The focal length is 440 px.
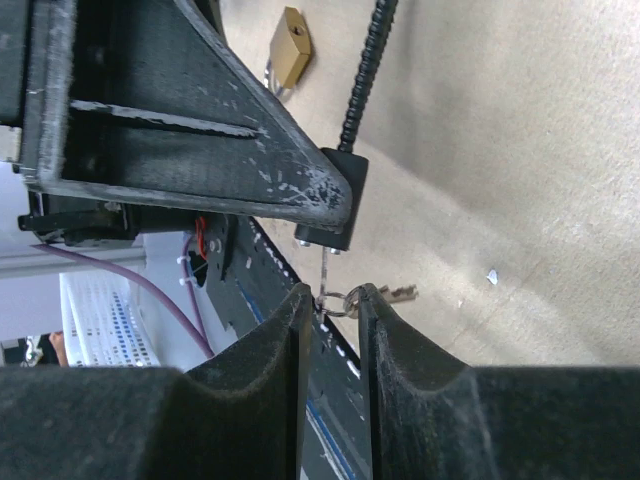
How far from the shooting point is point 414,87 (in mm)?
193

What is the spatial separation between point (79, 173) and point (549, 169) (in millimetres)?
145

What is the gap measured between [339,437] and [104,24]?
0.797 ft

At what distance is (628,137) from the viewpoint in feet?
0.396

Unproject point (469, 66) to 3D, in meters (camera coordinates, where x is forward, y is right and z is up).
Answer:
(0.167, 0.058, 0.067)

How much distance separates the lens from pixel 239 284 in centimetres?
39.0

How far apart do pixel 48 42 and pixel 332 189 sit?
8.3 centimetres

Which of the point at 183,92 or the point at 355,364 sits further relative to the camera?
the point at 355,364

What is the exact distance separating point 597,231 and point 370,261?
119 millimetres

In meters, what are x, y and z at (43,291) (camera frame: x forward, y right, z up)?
(0.838, -0.523, -0.098)

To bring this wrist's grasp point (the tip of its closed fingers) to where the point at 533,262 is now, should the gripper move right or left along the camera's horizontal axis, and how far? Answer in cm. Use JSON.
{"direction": "right", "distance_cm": 7.1}

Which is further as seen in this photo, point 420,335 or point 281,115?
point 281,115

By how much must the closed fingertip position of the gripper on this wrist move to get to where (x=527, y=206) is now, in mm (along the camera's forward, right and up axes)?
(1, 68, 30)

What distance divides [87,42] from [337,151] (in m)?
0.075

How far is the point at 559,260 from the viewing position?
142 millimetres

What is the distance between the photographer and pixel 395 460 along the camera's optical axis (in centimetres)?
6.5

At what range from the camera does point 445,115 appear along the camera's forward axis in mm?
179

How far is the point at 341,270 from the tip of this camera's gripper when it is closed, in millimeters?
108

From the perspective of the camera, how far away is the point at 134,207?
1.354 feet

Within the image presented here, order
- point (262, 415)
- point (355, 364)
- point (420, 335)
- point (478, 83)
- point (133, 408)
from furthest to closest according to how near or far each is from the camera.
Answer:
point (355, 364) → point (478, 83) → point (420, 335) → point (262, 415) → point (133, 408)

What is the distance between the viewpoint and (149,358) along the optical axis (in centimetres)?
70.5

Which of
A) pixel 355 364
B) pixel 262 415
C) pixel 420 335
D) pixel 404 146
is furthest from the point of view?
pixel 355 364

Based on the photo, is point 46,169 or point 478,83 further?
point 478,83

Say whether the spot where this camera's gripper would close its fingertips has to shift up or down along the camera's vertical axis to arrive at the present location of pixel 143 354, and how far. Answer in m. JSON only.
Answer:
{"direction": "down", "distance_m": 0.167}

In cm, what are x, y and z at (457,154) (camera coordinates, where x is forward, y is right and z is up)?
(17.6, 5.6, 3.5)

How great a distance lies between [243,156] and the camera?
0.424 feet

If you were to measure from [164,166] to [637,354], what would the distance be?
0.494 ft
